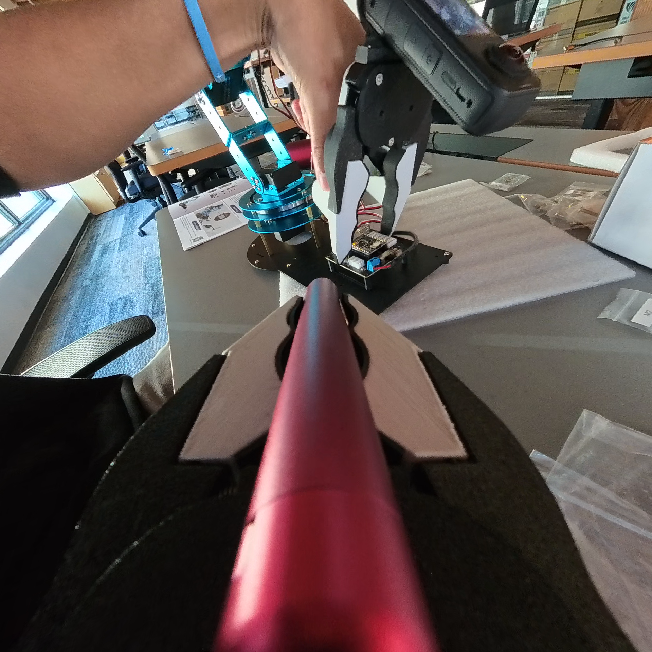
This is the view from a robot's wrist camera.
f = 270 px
- Is the white foam sheet at x=494, y=247 nearer to the point the photo was taken from than the chair armrest at x=91, y=345?
- Yes.
- Depth to the point at x=360, y=311, please. Answer in centimeters. Use a full sentence.
- The point at x=360, y=311 has a depth from the camera of 11.6 cm.
- what is distance of the white box at x=628, y=211 to the camera
Answer in centimeters. Use a full sentence.
- Judging by eye, the white box at x=628, y=211 is 23.4 cm from the camera.
- What depth does the camera see the board at x=374, y=247 at in centimeters? Use a full sentence.
- The board at x=374, y=247 appears at a camera distance of 27.3 cm.
- Could you estimate how far the base plate at x=416, y=278 is from the camera in centimeters? Use a full sentence.
- The base plate at x=416, y=278 is at a depth of 27.3 cm.
- At what distance from the camera does the booklet at x=204, y=215 appear in centimeters? Use a full sentence.
- The distance between the lens and the booklet at x=204, y=215 is 59.7 cm.
- How far from the camera would you say the turntable at x=278, y=208 is in centimeters? Use a full sentence.
- Along the camera's viewing axis, the turntable at x=278, y=208 is 32.2 cm out.
- I want to know how far the point at x=136, y=291 is from the camera. Answer in centimeters. Use a full sentence.
- The range from the camera to the point at x=136, y=291 is 199.5 cm.
